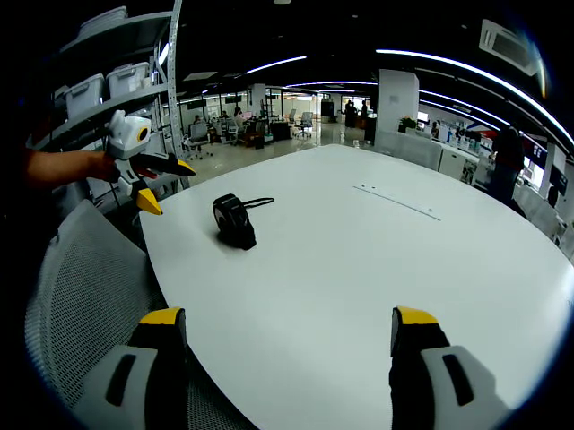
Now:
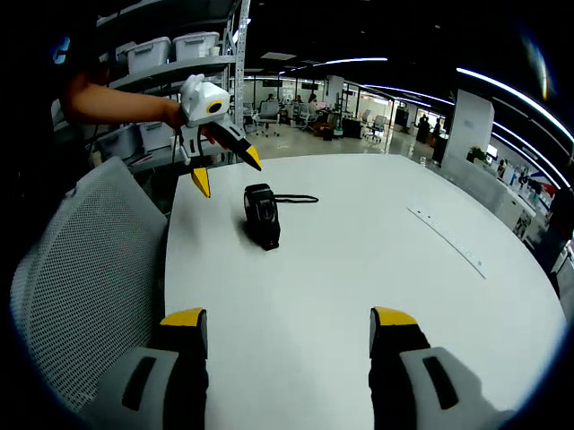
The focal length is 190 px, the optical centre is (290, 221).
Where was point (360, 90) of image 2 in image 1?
[282, 92]
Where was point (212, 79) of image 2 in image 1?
[141, 111]
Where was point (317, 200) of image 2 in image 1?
[273, 199]
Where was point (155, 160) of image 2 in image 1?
[107, 205]
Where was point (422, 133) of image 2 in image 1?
[350, 118]
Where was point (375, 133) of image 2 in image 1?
[304, 129]
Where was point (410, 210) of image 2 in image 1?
[356, 186]
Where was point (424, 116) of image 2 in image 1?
[349, 102]
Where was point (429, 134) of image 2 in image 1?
[357, 118]
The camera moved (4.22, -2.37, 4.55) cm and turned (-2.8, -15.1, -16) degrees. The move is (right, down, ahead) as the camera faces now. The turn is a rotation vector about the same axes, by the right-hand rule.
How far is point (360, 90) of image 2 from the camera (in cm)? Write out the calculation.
Match in image 1: (282, 92)
Lens distortion: too large to triangulate
Estimated depth ~ 478.2 cm
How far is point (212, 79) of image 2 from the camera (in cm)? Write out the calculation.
Match in image 1: (141, 111)
Lens distortion: too large to triangulate
Estimated depth ~ 151.1 cm
